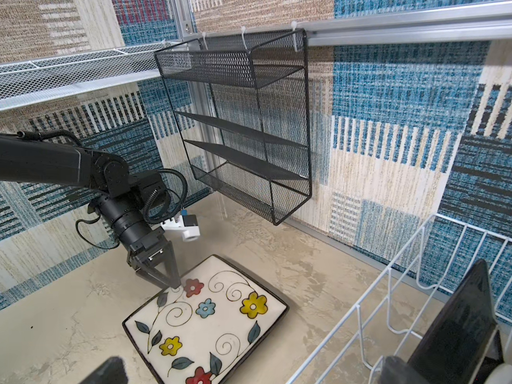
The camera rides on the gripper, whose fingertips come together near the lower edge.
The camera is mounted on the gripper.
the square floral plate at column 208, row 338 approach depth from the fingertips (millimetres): 242
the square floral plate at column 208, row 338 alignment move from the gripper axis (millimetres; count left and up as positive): 76, -254
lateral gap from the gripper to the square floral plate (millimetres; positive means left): 76
